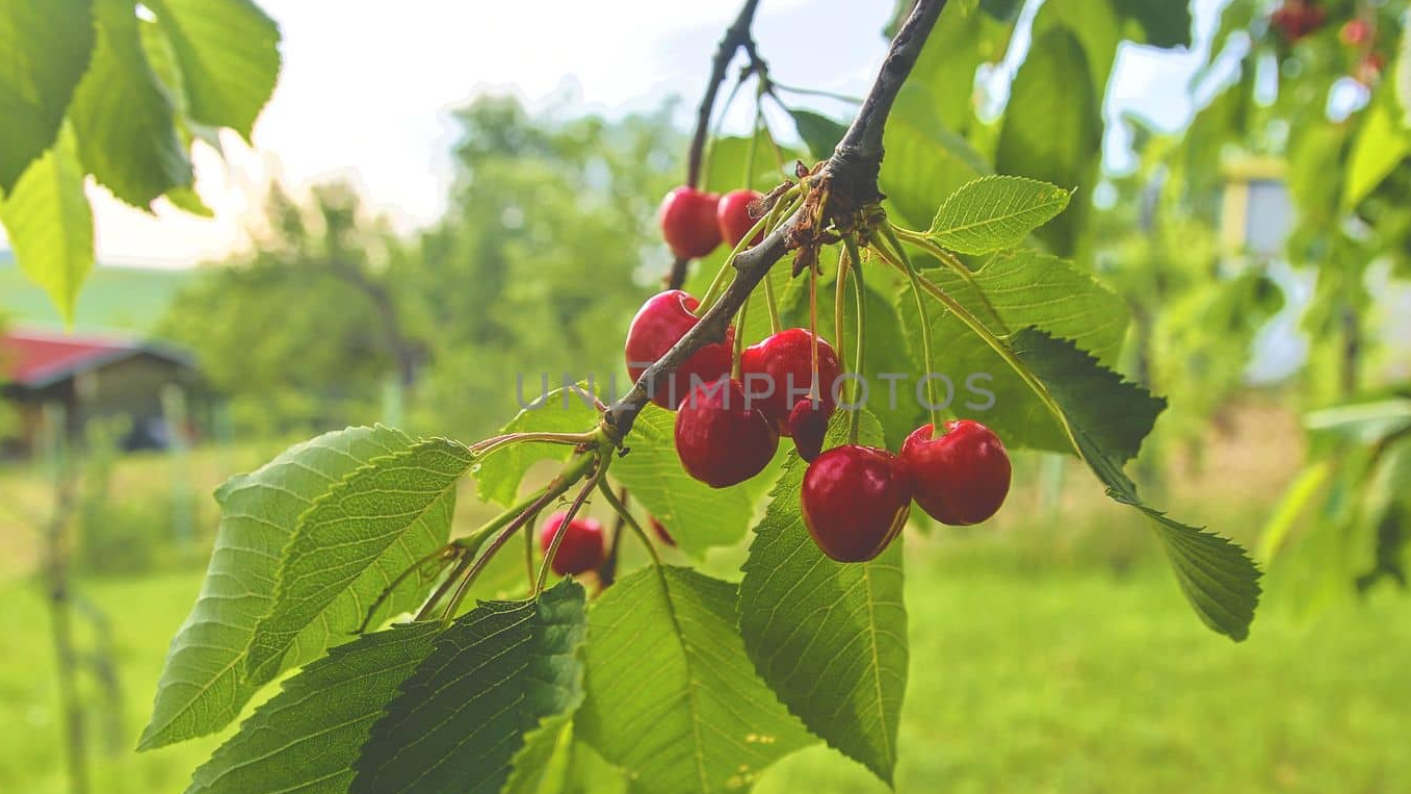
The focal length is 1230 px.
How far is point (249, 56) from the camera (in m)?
0.362
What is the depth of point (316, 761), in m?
0.218
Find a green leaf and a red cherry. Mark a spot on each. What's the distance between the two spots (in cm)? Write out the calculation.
Green leaf: pixel (827, 628), depth ≈ 26.2 cm
Red cherry: pixel (664, 338), depth ≈ 25.4 cm
Gap in the image plane ≈ 7.0 cm
Depth gap = 26.2 - 25.4 = 0.8 cm
Distance = √(gap in the image plane² + depth gap²) = √(7.0² + 0.8²) = 7.0 cm
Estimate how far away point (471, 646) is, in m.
0.217
